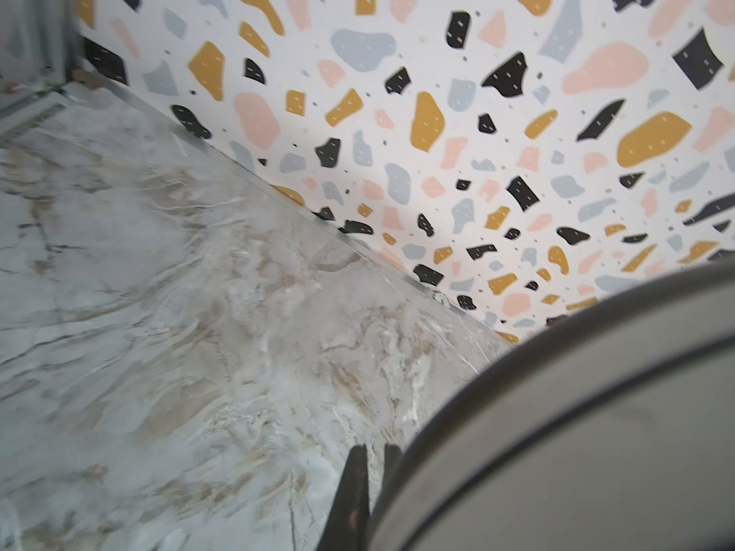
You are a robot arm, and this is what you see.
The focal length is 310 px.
Question: How much is the distance from the spot at (502, 102) to the spot at (418, 323) in cm? Number only.
Answer: 28.8

Question: How far is the spot at (472, 255) from me, looking through this camera in cm? Number only.
Answer: 50.1

Question: Which object, the spot at (450, 236) or the spot at (502, 102), has more distance to the camera?
Answer: spot at (450, 236)

Question: Estimate the real-world distance between the spot at (257, 478) and the spot at (472, 255). Answer in cm. Number only.
Answer: 40.7

Question: Tell me the distance from the viewpoint to the spot at (257, 478). Answer in cm. Number only.
Answer: 26.3

Question: please estimate depth for the spot at (160, 289)
Answer in cm. Number only.
Answer: 29.5

